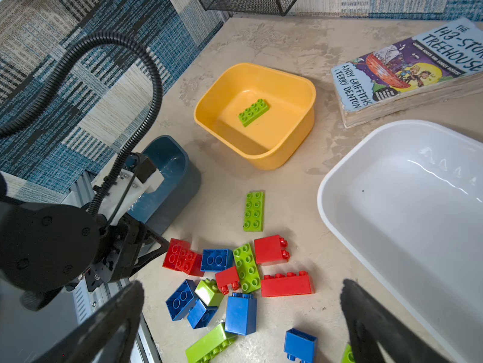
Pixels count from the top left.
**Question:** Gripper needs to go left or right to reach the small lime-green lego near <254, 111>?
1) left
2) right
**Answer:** 2

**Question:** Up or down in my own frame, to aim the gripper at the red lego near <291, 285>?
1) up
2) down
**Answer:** 2

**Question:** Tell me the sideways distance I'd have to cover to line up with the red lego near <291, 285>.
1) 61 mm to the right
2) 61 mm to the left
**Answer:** 1

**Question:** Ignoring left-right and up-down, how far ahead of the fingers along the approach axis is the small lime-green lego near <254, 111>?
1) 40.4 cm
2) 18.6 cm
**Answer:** 1

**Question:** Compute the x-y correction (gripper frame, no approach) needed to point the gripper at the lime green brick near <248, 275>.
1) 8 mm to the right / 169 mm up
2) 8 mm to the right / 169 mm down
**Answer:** 2

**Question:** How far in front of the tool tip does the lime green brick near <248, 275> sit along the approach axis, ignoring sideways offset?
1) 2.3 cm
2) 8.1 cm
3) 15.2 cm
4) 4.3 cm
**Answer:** 3

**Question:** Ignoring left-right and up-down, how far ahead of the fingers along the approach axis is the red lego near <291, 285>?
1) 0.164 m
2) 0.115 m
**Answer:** 2

